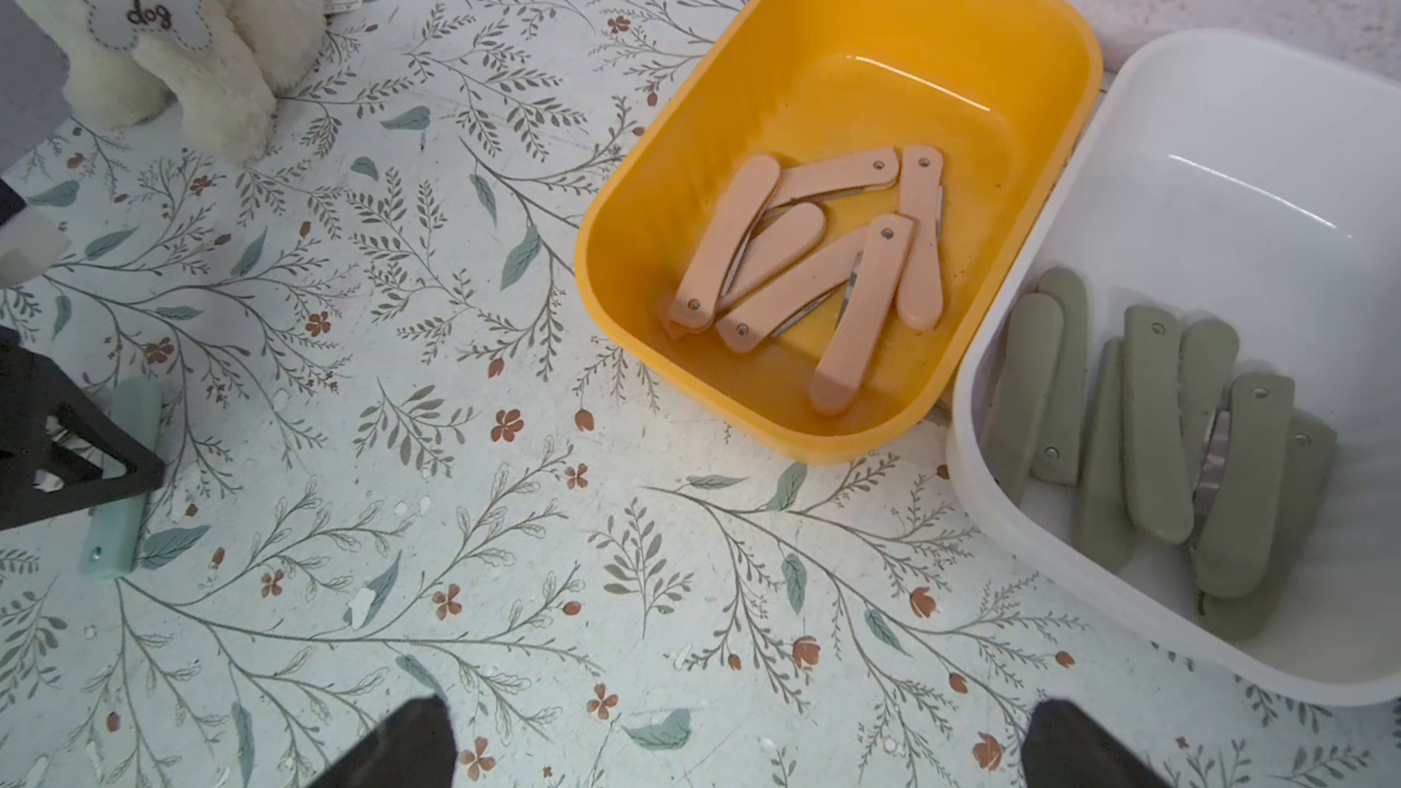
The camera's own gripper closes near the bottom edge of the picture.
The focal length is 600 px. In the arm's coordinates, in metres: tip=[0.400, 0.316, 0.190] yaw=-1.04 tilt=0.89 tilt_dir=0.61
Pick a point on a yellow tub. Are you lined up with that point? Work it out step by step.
Yellow tub: pixel (887, 46)
Spot straight below the gripper: (780, 707)
Gap right in the image ≈ 0.067 m
Gap up in the image ≈ 0.324 m
Image right, in the arm's axes = (cos(yaw), sin(yaw)) = (cos(-1.04), sin(-1.04)) = (0.506, -0.862)
Image up, in the arm's axes = (-sin(yaw), cos(yaw)) = (0.862, 0.506)
Move = gap right × image right + gap up × image up = 0.067 × (0.506, -0.862) + 0.324 × (0.862, 0.506) = (0.313, 0.106) m
Target = tip + move = (0.400, 0.316) + (0.313, 0.106) = (0.713, 0.422) m
Length of the move = √(0.313² + 0.106²) = 0.330 m
Lined up (within 0.02 m)? 0.330 ≥ 0.02, so no
